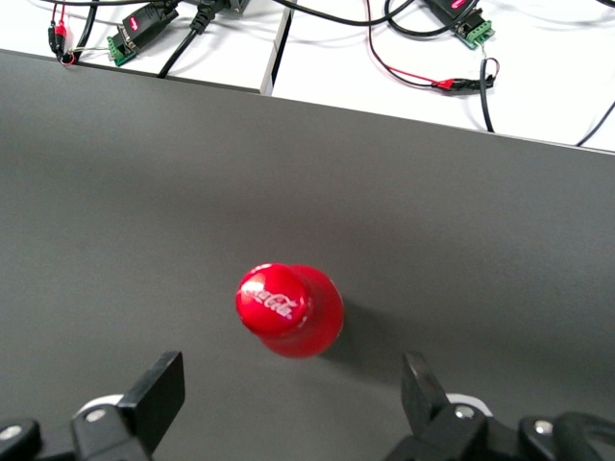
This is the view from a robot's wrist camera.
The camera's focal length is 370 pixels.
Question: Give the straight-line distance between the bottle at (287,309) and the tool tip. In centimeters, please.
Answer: Distance is 3.1 centimeters.

